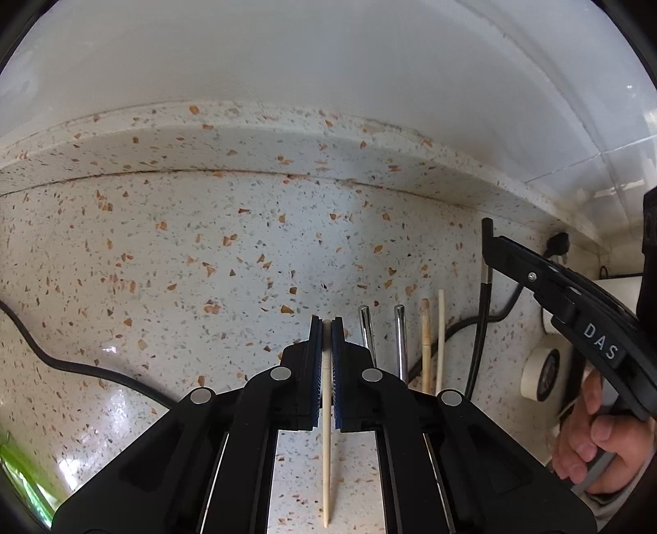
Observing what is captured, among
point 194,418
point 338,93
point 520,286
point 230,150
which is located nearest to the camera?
point 194,418

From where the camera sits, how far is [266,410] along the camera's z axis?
0.209 ft

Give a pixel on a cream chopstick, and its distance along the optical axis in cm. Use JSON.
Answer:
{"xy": [440, 329], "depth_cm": 16.1}

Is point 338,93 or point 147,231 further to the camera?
point 147,231

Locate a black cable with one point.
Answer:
[61,364]

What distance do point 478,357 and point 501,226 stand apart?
0.134 meters

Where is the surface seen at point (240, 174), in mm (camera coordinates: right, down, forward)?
(-50, -55, 138)

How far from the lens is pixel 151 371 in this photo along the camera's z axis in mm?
114

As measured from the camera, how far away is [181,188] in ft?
0.419

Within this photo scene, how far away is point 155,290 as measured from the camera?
120 millimetres

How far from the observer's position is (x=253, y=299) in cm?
13.6

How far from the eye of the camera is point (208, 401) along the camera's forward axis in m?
0.064

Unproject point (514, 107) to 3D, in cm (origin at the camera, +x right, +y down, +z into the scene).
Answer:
(9.2, -7.7, 7.7)

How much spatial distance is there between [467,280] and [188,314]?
198 millimetres

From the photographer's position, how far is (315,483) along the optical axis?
134 mm

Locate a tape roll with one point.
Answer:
(542, 374)

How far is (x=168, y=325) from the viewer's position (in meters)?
0.121

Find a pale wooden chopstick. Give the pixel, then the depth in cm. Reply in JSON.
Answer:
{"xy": [327, 452], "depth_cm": 13.6}

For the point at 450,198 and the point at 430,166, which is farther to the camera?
the point at 450,198

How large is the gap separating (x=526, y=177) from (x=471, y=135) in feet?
0.271

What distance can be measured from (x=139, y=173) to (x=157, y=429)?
0.143 meters
